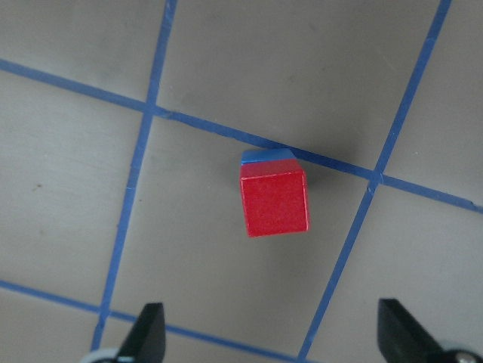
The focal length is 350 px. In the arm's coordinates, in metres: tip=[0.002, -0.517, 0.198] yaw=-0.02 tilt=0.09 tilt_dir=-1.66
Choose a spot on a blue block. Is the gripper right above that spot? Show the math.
Blue block: pixel (272, 154)
Going straight down, the gripper lands at: (260, 231)
Offset right in the picture ≈ 0.015 m
Offset up in the picture ≈ 0.051 m
Picture right, in the arm's axes = (cos(yaw), sin(yaw)) = (cos(-0.02), sin(-0.02)) = (1.000, -0.020)
Picture up, in the arm's axes = (-sin(yaw), cos(yaw)) = (0.020, 1.000)
Move = offset right × picture right + offset up × picture up = 0.015 × (1.000, -0.020) + 0.051 × (0.020, 1.000) = (0.016, 0.051) m
New position = tip + move = (0.002, -0.517) + (0.016, 0.051) = (0.018, -0.466) m
Length of the move = √(0.016² + 0.051²) = 0.053 m
Lined up (within 0.02 m)? 0.053 ≥ 0.02, so no
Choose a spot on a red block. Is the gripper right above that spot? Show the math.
Red block: pixel (272, 185)
Going straight down, the gripper lands at: (260, 231)
Offset right in the picture ≈ 0.010 m
Offset up in the picture ≈ 0.036 m
Picture right, in the arm's axes = (cos(yaw), sin(yaw)) = (cos(-0.02), sin(-0.02)) = (1.000, -0.020)
Picture up, in the arm's axes = (-sin(yaw), cos(yaw)) = (0.020, 1.000)
Move = offset right × picture right + offset up × picture up = 0.010 × (1.000, -0.020) + 0.036 × (0.020, 1.000) = (0.011, 0.036) m
New position = tip + move = (0.002, -0.517) + (0.011, 0.036) = (0.013, -0.481) m
Length of the move = √(0.011² + 0.036²) = 0.038 m
Lined up (within 0.02 m)? 0.038 ≥ 0.02, so no
